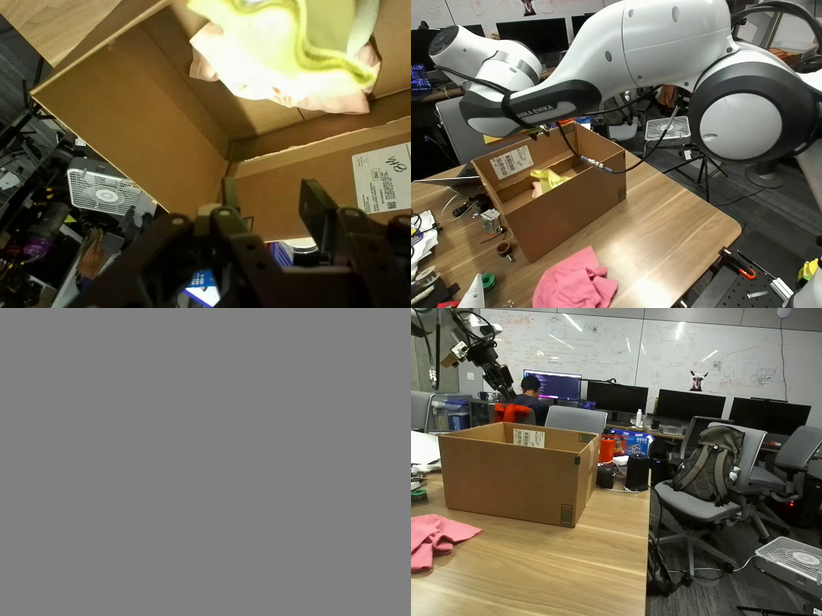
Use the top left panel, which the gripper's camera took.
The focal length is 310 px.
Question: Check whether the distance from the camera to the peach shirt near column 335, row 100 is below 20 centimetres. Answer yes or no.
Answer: No.

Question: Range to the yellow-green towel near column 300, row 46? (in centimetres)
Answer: From where the picture was taken, the yellow-green towel near column 300, row 46 is about 38.5 centimetres away.

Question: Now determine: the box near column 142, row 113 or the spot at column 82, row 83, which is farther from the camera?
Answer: In this photo, of the box near column 142, row 113 and the spot at column 82, row 83, the more distant one is the box near column 142, row 113.

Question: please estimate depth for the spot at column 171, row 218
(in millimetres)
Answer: The estimated depth of the spot at column 171, row 218 from the camera is 119 millimetres.

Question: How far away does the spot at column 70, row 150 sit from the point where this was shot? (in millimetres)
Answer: From the viewpoint of this photo, the spot at column 70, row 150 is 2075 millimetres away.

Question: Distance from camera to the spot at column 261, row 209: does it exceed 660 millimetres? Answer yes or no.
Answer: No.

